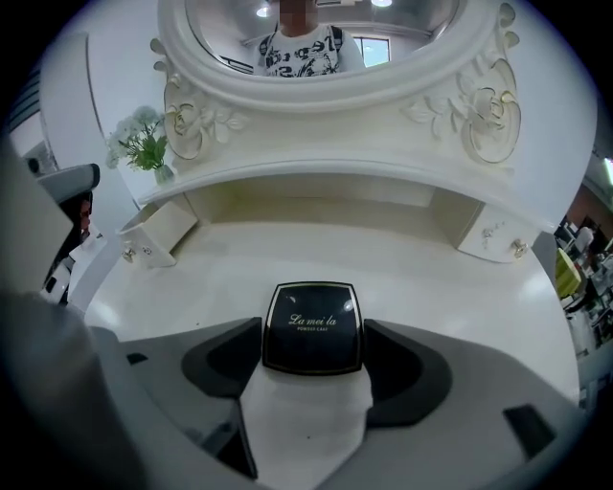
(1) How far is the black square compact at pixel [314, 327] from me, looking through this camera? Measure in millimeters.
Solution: 88 millimeters
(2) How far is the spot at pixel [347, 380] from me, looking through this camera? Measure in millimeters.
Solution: 89 millimeters
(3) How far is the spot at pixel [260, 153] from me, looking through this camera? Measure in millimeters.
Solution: 215 millimeters
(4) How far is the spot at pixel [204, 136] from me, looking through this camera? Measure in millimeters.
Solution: 197 millimeters
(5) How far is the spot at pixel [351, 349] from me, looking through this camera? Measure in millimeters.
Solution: 94 millimeters
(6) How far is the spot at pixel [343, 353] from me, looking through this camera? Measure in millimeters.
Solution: 94 millimeters
